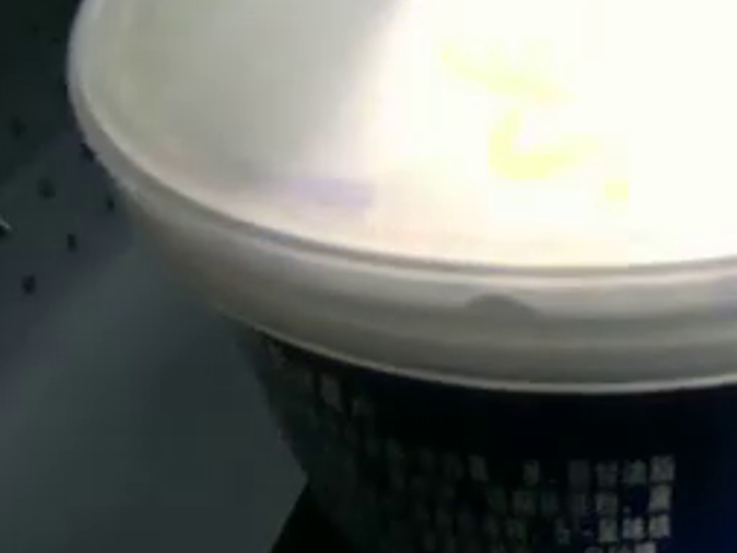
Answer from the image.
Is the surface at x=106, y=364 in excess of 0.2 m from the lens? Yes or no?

Yes

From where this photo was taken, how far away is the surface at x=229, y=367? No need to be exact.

~0.36 m

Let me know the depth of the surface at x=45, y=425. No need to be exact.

~0.35 m

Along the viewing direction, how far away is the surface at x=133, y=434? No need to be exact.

~0.34 m

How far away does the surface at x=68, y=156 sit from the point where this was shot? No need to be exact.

~0.39 m

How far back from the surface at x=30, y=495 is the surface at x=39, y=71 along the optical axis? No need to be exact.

~0.05 m

